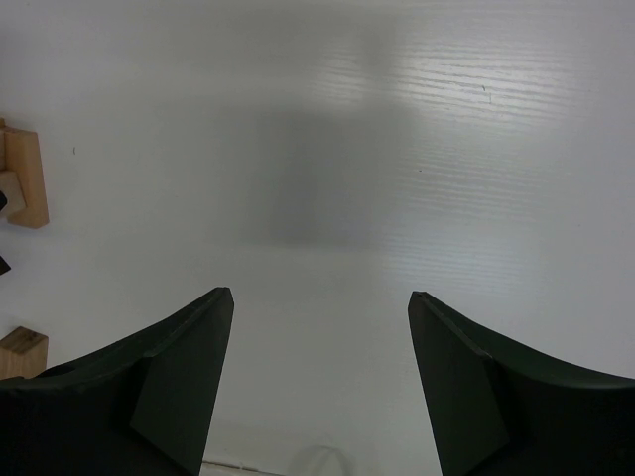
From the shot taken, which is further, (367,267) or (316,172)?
(367,267)

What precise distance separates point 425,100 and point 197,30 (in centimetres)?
15.3

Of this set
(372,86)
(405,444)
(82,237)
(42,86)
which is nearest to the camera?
(372,86)

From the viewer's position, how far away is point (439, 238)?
0.287 meters

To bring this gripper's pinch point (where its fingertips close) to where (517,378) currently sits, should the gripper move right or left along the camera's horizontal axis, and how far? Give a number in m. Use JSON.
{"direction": "right", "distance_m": 0.036}

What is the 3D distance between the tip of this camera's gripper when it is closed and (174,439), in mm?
70

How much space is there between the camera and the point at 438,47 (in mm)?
237

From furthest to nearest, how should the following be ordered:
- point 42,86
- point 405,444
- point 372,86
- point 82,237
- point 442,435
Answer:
point 405,444 → point 82,237 → point 42,86 → point 372,86 → point 442,435

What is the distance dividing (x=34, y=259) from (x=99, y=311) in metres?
0.071

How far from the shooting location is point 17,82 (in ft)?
0.904

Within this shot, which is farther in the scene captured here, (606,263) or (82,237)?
(82,237)

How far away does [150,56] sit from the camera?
25.8 cm

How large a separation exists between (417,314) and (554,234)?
0.193 metres

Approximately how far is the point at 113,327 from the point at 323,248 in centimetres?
21.6

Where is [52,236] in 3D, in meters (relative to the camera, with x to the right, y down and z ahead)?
(-0.230, -0.005, 0.325)

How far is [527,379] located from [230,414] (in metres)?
0.373

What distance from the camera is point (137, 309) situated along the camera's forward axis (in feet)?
1.135

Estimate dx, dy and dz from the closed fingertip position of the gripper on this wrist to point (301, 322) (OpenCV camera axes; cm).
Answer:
(-1.7, 4.6, 18.2)

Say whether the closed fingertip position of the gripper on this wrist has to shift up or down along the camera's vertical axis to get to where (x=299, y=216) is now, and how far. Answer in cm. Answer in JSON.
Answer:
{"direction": "up", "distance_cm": 4.1}

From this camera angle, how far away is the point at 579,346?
0.309 m

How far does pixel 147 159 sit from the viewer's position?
28.7cm

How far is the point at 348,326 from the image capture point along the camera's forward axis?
0.327m

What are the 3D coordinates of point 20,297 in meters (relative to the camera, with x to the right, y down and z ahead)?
(-0.281, 0.050, 0.356)

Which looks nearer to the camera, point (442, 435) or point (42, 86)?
point (442, 435)

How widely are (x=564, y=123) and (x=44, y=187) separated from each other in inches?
15.02

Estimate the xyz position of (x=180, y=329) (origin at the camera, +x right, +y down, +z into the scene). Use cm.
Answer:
(-3.7, 2.2, 10.0)

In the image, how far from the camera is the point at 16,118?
28.7 centimetres
